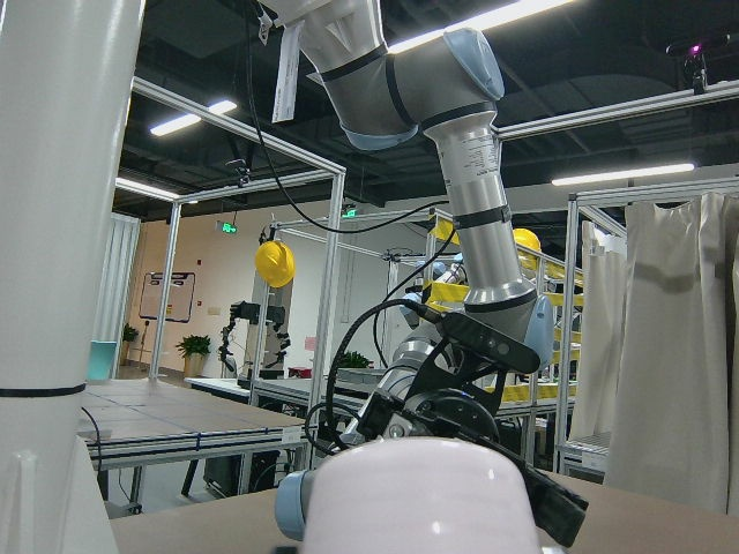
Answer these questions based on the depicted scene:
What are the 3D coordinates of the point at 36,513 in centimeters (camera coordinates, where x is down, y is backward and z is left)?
(20.2, -45.1, 28.4)

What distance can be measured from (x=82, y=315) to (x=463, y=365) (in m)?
0.356

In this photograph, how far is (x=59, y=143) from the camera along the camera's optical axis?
1.576 ft

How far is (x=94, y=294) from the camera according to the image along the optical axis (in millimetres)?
513

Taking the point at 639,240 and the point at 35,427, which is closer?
the point at 35,427

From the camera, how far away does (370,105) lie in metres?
0.809

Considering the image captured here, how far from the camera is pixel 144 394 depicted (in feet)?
7.018

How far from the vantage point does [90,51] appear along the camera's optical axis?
496 mm

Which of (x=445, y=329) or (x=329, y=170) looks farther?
(x=329, y=170)

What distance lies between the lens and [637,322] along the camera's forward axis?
1.788 meters

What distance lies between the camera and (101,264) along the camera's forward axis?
51.8cm

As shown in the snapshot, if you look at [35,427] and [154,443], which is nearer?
[35,427]

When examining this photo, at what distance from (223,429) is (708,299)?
1519 mm

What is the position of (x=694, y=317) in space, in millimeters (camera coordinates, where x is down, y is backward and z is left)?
(134, -1671, -1014)

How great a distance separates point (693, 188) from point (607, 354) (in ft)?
2.440

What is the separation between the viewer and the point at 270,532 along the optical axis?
2.499ft

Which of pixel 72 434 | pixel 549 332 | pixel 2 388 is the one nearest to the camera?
pixel 2 388

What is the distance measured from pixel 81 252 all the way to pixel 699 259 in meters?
1.741

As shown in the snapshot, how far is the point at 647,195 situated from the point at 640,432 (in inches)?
31.29

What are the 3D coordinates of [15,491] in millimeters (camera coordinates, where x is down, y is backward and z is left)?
(178, -437, 293)

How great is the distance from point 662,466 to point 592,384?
0.494 metres

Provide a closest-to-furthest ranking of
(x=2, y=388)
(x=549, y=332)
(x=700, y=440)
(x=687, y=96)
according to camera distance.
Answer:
(x=2, y=388) → (x=549, y=332) → (x=687, y=96) → (x=700, y=440)

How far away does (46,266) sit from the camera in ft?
1.552
